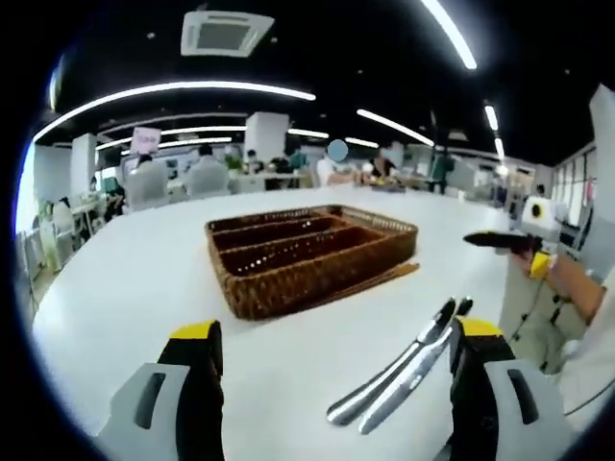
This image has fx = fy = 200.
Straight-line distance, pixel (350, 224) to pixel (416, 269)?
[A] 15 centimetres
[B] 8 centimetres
[A]
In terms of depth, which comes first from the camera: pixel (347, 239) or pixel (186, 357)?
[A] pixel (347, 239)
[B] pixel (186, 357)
[B]
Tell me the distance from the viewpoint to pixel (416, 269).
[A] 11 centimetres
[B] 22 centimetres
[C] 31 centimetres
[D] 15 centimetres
[C]
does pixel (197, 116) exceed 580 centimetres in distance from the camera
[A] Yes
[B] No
[B]
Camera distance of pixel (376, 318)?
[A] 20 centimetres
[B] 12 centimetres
[A]
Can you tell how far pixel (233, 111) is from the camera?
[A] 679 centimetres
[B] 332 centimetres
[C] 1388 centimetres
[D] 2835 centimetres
[B]
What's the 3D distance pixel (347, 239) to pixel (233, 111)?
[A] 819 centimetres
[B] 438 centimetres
[B]
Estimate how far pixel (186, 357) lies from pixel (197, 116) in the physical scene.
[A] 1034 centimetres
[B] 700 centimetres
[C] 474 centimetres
[C]
